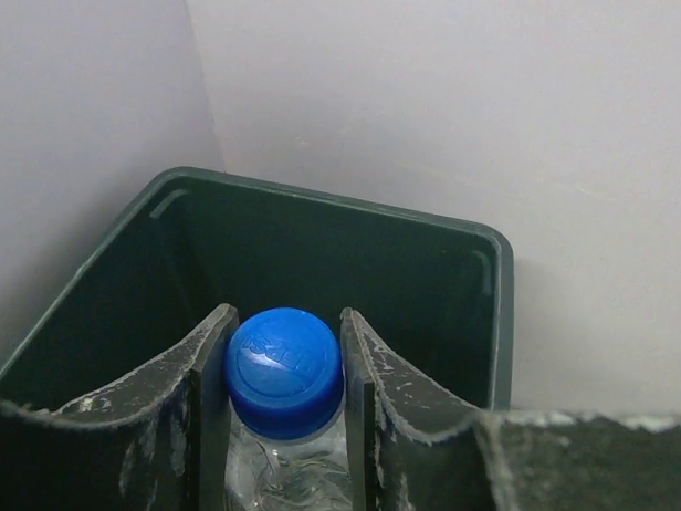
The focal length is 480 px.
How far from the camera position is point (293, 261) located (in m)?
0.40

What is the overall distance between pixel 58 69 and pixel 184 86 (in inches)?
5.48

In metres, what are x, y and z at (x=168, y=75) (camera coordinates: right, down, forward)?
(-0.148, -0.154, 0.402)

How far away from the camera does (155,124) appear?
0.40 m

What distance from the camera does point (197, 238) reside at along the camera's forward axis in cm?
40.6

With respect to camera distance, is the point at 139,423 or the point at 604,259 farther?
the point at 604,259

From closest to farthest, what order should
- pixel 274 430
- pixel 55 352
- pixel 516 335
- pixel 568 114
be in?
pixel 274 430 → pixel 55 352 → pixel 568 114 → pixel 516 335

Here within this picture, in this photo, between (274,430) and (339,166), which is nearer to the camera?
(274,430)

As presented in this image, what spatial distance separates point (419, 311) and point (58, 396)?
0.27m

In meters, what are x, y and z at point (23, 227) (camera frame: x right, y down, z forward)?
(-0.210, -0.019, 0.303)

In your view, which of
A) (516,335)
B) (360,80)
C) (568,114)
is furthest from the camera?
(516,335)

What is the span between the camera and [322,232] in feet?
1.20

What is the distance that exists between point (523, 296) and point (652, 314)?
10.9 centimetres

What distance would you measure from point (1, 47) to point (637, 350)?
1.863 ft

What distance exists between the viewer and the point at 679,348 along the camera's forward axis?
0.46m

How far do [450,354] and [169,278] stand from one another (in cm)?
23.6

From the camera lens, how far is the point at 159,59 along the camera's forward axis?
387 mm

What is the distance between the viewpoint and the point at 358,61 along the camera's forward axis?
0.39m

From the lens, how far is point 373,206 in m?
0.34

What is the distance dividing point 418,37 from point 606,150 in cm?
16.1

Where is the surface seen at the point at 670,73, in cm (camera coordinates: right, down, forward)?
(20.8, -11.5, 31.3)

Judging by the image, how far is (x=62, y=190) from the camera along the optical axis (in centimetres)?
32.5

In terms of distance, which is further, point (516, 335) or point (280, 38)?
point (516, 335)
